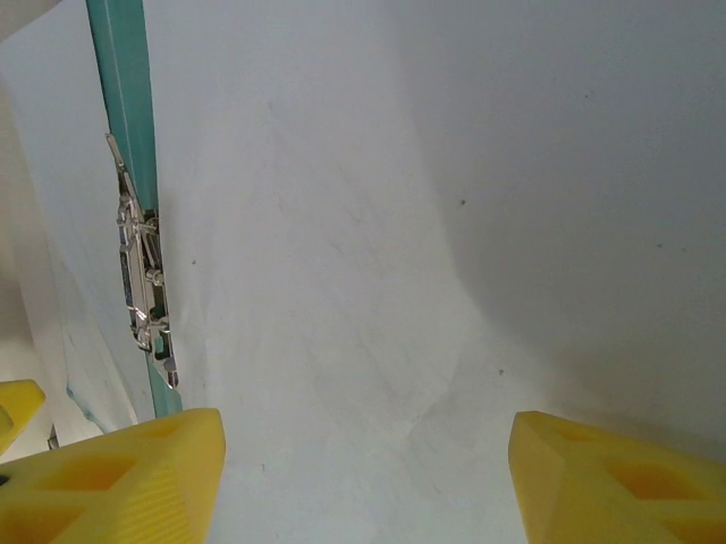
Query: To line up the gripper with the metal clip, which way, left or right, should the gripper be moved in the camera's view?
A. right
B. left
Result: B
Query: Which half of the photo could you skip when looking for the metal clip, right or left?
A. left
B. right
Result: B
